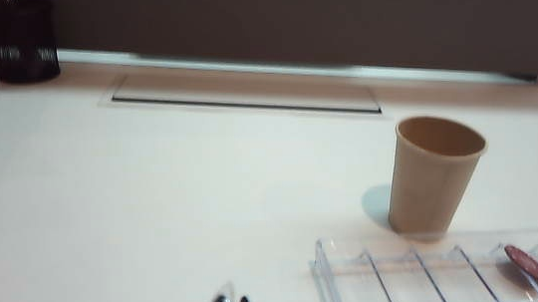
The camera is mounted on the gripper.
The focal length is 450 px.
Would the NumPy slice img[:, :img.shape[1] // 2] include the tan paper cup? no
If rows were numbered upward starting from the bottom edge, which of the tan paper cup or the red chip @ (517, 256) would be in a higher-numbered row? the tan paper cup
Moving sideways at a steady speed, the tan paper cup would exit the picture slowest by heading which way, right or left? left
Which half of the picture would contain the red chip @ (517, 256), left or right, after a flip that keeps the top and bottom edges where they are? left
